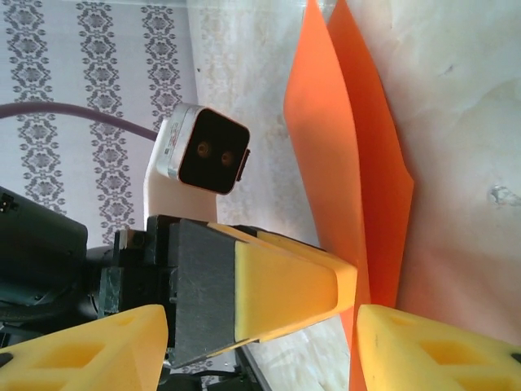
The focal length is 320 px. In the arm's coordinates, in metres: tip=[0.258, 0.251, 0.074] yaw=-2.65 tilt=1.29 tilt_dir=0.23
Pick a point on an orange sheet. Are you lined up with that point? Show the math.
Orange sheet: pixel (344, 140)
Going straight down, the gripper lands at: (441, 287)
Gap right in the image: about -0.056 m
Gap up in the image: about 0.050 m
Image right, in the arm's axes = (cos(yaw), sin(yaw)) = (cos(-2.65), sin(-2.65)) = (-0.882, -0.472)
Image up, in the arm's axes = (-sin(yaw), cos(yaw)) = (0.472, -0.882)
Move = gap right * image right + gap up * image up = -0.056 * (-0.882, -0.472) + 0.050 * (0.472, -0.882) = (0.073, -0.018) m
Target = tip + move = (0.258, 0.251) + (0.073, -0.018) = (0.331, 0.233) m
Distance to move = sqrt(0.073^2 + (-0.018)^2) = 0.075 m
Lined up (within 0.02 m)? 0.075 >= 0.02, so no
